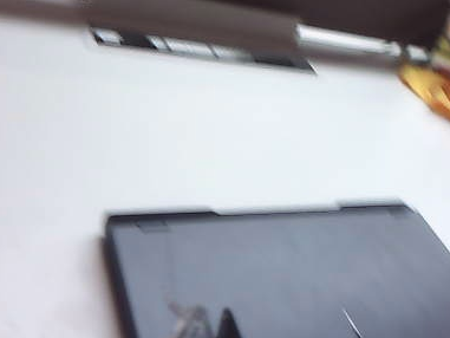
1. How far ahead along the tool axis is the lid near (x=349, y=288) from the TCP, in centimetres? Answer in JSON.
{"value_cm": 28.7}
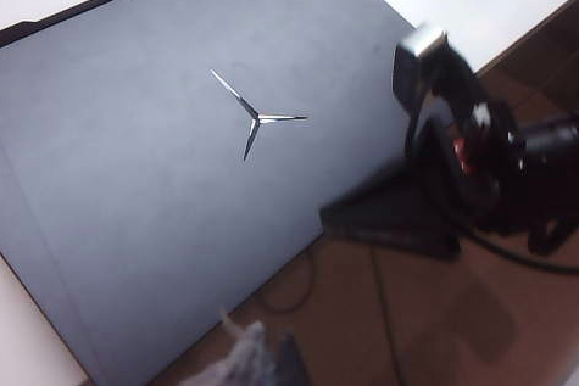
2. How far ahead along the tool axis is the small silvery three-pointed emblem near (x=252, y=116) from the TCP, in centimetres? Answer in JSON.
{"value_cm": 29.9}
